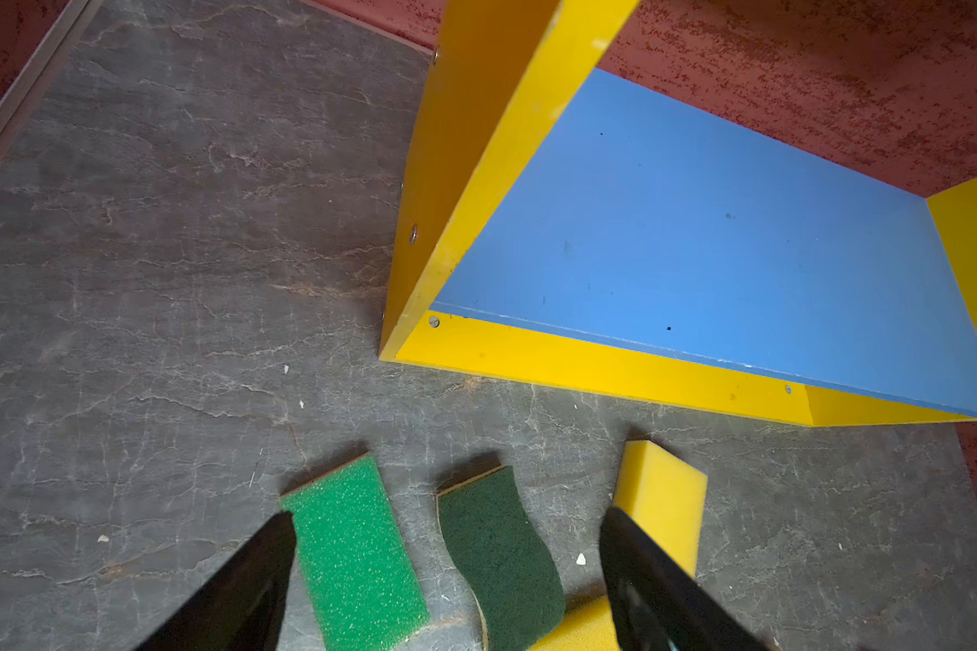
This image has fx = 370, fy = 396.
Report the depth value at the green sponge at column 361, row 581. 25.1 centimetres
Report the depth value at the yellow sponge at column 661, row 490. 32.4 centimetres
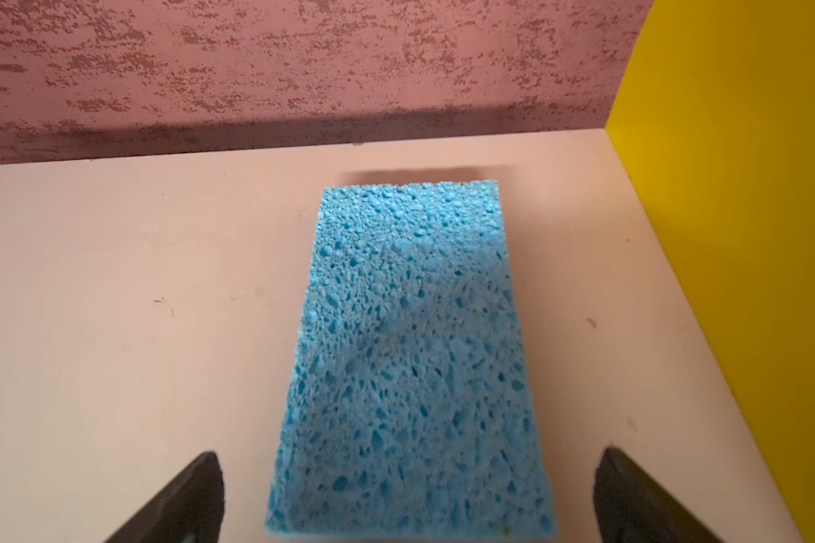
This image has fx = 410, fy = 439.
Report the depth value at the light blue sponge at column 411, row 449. 11.5 centimetres
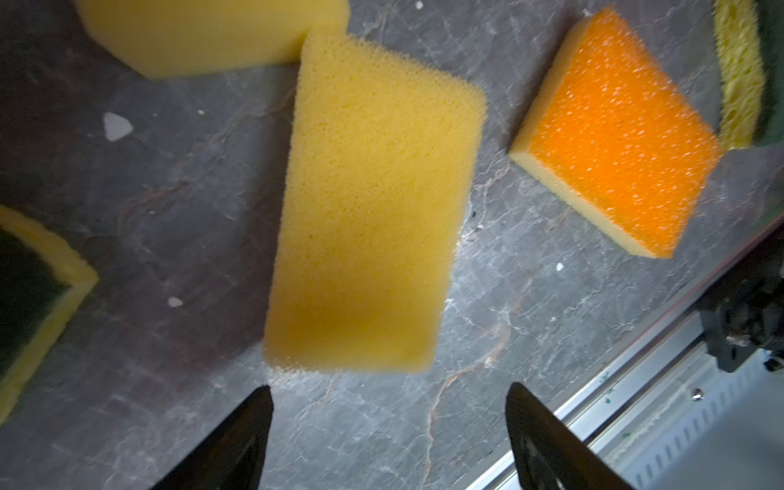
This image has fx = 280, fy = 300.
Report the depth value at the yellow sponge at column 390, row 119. 9.7 centimetres
